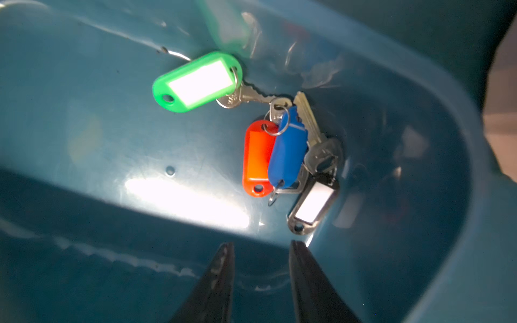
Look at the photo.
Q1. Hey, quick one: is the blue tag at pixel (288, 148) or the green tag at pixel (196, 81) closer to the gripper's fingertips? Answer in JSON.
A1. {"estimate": "blue tag"}

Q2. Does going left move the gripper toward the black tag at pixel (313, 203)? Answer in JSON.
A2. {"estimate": false}

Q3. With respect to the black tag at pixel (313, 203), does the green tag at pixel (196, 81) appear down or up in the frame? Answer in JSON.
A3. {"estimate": "up"}

